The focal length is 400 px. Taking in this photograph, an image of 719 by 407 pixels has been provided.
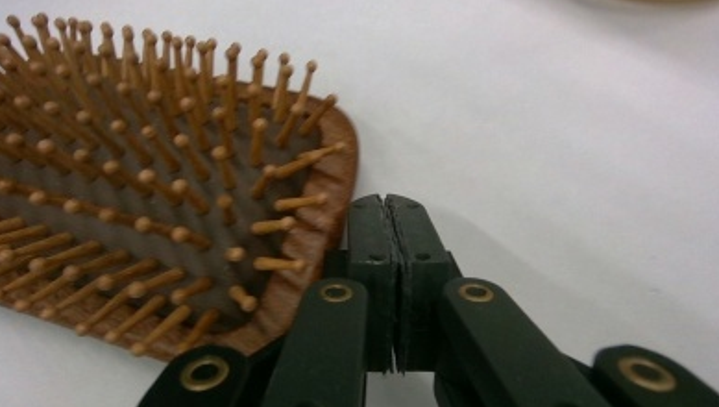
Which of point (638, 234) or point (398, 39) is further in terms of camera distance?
point (398, 39)

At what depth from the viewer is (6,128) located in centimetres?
10.0

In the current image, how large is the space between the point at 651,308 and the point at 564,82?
0.078 meters

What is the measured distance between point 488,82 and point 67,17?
0.176 m

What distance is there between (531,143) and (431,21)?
0.065m

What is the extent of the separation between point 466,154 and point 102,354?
11.9 centimetres

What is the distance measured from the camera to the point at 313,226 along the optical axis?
0.089 m

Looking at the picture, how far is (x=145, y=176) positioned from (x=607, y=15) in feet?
0.564

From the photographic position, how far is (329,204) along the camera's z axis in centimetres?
9.2

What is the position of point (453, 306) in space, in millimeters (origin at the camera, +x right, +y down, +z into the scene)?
(15, 16, 64)

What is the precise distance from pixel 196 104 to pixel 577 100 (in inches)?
4.78

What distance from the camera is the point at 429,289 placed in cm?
7.2

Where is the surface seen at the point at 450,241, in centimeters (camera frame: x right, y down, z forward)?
(2.6, 1.1, 11.6)

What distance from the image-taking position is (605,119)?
0.134m

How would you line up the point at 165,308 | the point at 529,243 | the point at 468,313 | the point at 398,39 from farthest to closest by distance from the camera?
1. the point at 398,39
2. the point at 529,243
3. the point at 165,308
4. the point at 468,313

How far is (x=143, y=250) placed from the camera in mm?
91

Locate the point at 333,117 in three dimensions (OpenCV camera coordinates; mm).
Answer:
(-7, -22, 102)

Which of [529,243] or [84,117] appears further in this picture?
[529,243]

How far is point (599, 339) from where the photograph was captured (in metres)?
0.103

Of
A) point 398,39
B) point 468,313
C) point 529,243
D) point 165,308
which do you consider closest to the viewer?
point 468,313

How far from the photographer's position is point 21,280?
8.4 cm

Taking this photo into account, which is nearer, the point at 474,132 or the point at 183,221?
the point at 183,221

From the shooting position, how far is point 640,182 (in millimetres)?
123
